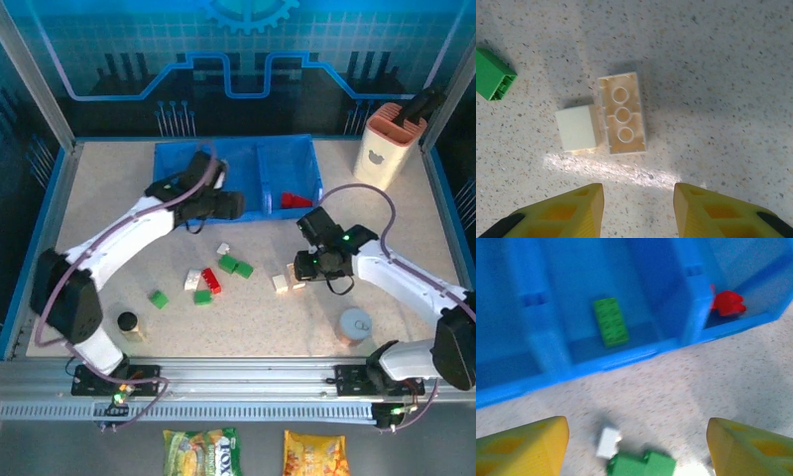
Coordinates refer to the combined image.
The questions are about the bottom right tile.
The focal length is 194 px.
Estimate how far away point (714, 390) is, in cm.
29.8
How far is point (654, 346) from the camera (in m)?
0.230
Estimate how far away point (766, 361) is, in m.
0.328
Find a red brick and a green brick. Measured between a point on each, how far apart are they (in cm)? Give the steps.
Red brick: pixel (728, 303), depth ≈ 27.3 cm
Green brick: pixel (609, 321), depth ≈ 25.8 cm
Difference in the image plane ≈ 16.9 cm
Depth difference = 27.3 - 25.8 = 1.5 cm
Total distance = √(difference in the image plane² + depth difference²) = √(16.9² + 1.5²) = 17.0 cm
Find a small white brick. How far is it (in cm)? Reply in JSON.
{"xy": [608, 442], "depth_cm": 22.4}
